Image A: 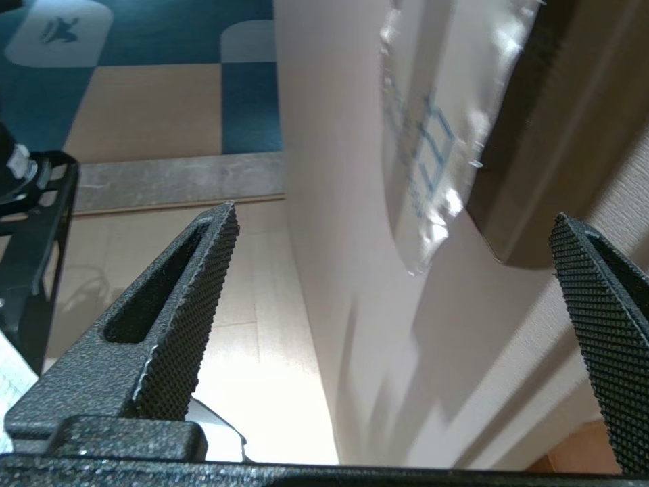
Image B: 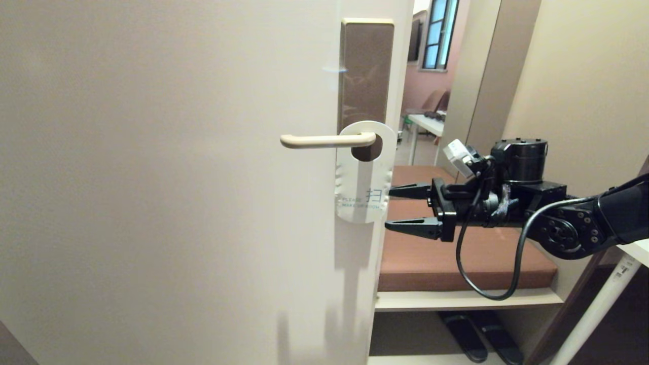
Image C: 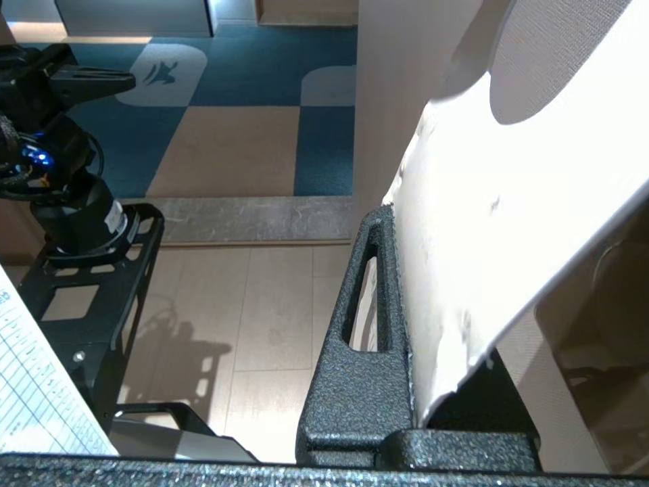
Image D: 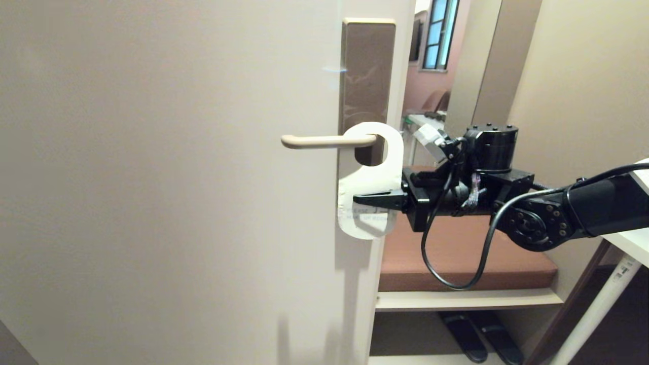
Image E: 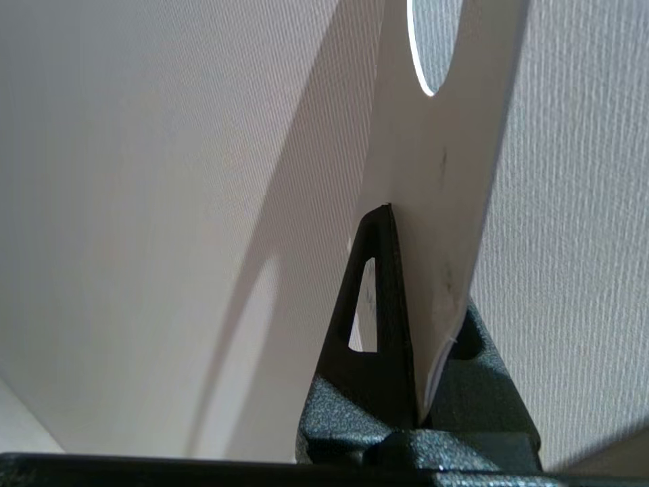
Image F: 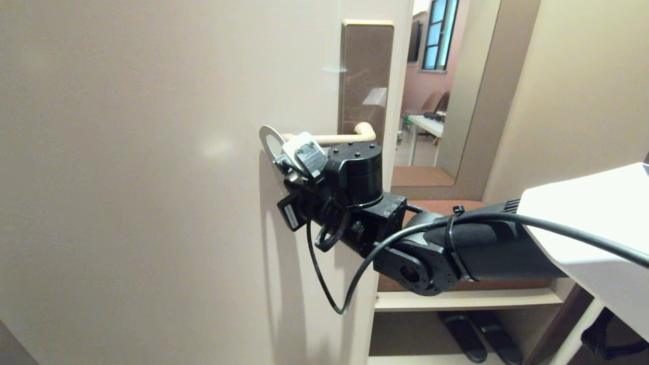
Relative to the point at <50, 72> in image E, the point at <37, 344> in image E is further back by 29.3cm.
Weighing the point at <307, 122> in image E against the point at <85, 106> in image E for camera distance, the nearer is the point at <307, 122> in image E.
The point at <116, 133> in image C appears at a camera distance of 209.9cm.
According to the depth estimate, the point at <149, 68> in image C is 264.5cm from the camera.
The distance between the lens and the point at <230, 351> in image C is 118.6cm.
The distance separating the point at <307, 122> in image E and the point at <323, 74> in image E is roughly 1.6cm.
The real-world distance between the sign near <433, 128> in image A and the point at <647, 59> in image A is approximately 5.2cm.
